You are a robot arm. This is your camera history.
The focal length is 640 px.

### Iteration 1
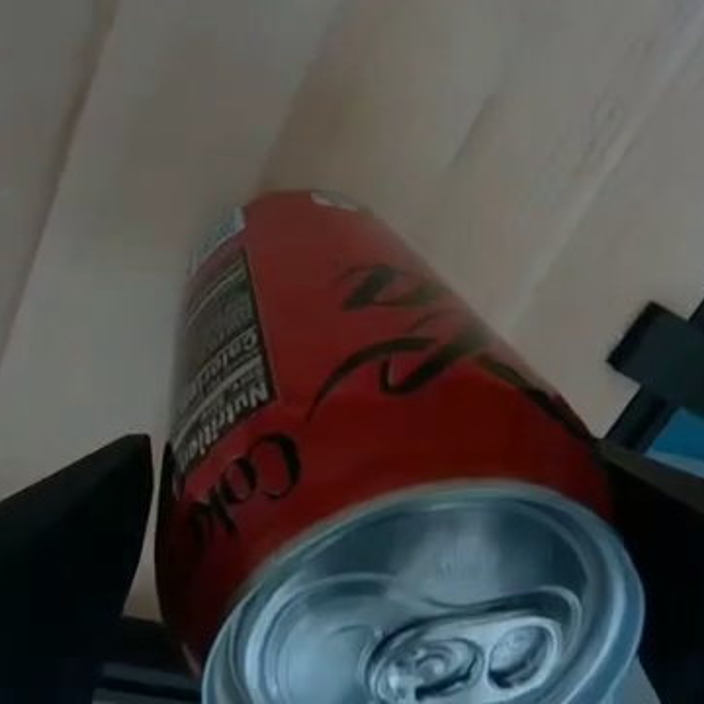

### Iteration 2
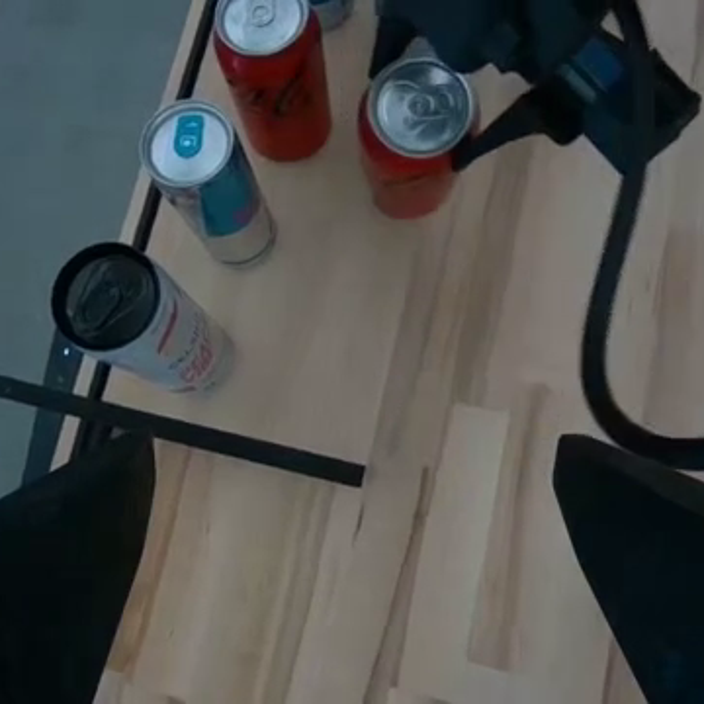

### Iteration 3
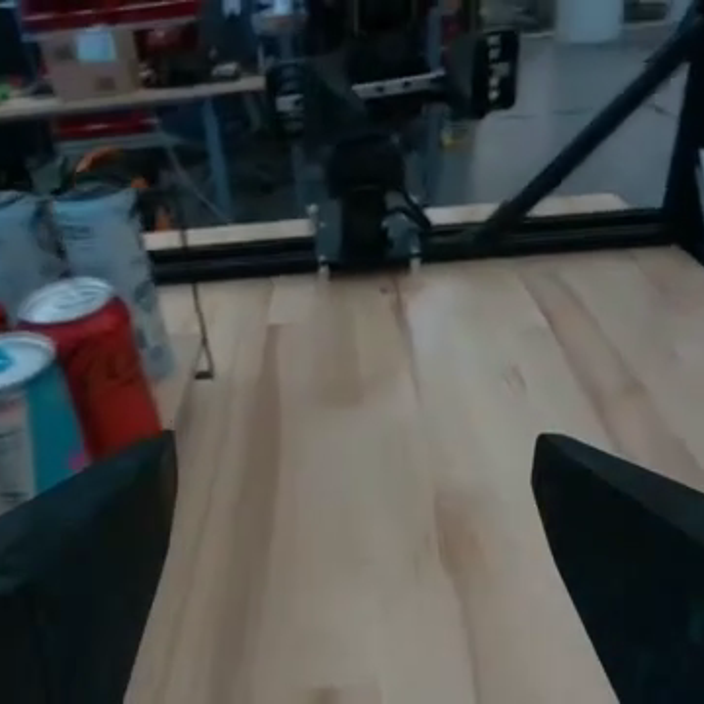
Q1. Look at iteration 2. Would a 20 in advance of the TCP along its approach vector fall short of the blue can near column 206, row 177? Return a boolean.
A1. False

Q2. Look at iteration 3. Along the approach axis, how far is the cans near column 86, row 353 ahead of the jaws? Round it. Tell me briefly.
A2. 9 in forward.

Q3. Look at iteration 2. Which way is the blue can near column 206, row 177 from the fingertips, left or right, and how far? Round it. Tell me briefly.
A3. Something like 3 in left.

